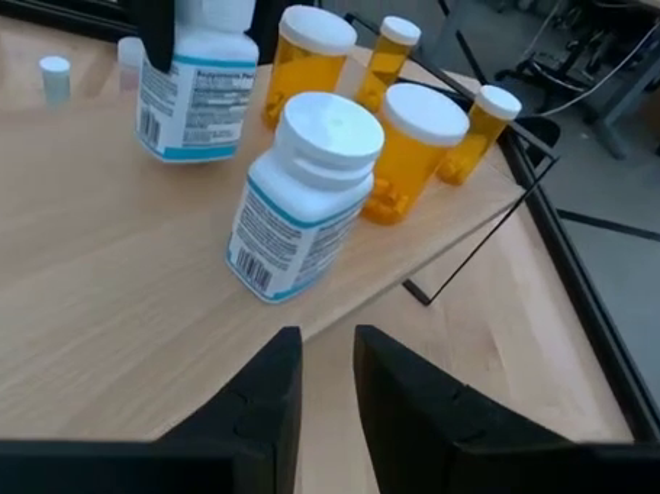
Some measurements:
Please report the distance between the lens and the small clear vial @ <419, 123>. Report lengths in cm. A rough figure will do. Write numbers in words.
Twenty-two centimetres
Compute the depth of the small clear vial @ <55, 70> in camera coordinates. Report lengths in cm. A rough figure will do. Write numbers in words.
Forty-three centimetres
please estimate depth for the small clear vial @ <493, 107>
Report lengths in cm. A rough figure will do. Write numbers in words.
Twenty-seven centimetres
